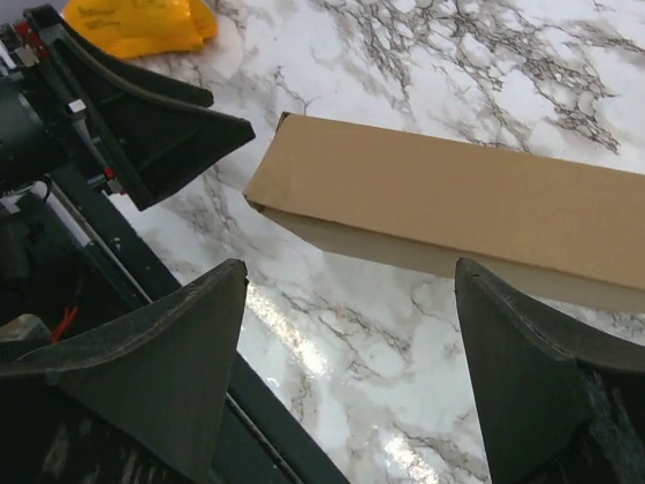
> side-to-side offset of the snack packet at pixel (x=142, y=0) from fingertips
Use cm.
20.4 cm left to line up with the snack packet at pixel (x=142, y=0).
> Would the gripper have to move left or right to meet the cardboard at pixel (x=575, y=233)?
That's right.
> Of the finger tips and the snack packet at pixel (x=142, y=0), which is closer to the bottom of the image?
The finger tips are closer to the bottom edge than the snack packet at pixel (x=142, y=0).
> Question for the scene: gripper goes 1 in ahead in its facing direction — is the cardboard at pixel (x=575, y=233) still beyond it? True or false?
True
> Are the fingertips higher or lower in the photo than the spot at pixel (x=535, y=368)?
The fingertips are higher in the photo.
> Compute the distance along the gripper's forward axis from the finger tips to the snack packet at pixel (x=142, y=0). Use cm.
It's 34.5 cm.
